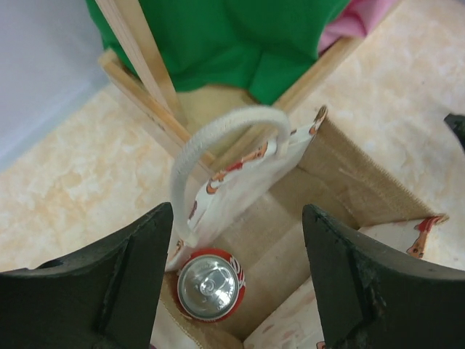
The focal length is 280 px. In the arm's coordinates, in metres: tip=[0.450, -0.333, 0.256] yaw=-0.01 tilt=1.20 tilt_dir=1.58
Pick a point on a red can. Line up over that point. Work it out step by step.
Red can: at (212, 279)
Going straight down, the gripper lands at: (248, 246)
Gap right in the image ≈ -0.030 m
Gap up in the image ≈ -0.037 m
Image right, in the arm's axes = (cos(yaw), sin(yaw)) = (cos(-0.01), sin(-0.01)) = (1.000, -0.010)
Image up, in the arm's axes = (-sin(yaw), cos(yaw)) = (0.010, 1.000)
Move = gap right * image right + gap up * image up = -0.030 * (1.000, -0.010) + (-0.037) * (0.010, 1.000) = (-0.030, -0.037) m
Target = tip + move = (0.450, -0.333) + (-0.030, -0.037) = (0.420, -0.370) m
Length of the move = sqrt((-0.030)^2 + (-0.037)^2) = 0.048 m
Already lined up (within 0.02 m)? 0.048 >= 0.02, so no
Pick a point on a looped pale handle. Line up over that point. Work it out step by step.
Looped pale handle: at (241, 118)
Going straight down, the gripper lands at: (248, 246)
Gap right in the image ≈ 0.003 m
Gap up in the image ≈ 0.040 m
Image right, in the arm's axes = (cos(yaw), sin(yaw)) = (cos(-0.01), sin(-0.01)) = (1.000, -0.010)
Image up, in the arm's axes = (-sin(yaw), cos(yaw)) = (0.010, 1.000)
Move = gap right * image right + gap up * image up = 0.003 * (1.000, -0.010) + 0.040 * (0.010, 1.000) = (0.003, 0.040) m
Target = tip + move = (0.450, -0.333) + (0.003, 0.040) = (0.453, -0.293) m
Length of the move = sqrt(0.003^2 + 0.040^2) = 0.040 m
Already lined up (within 0.02 m)? 0.040 >= 0.02, so no
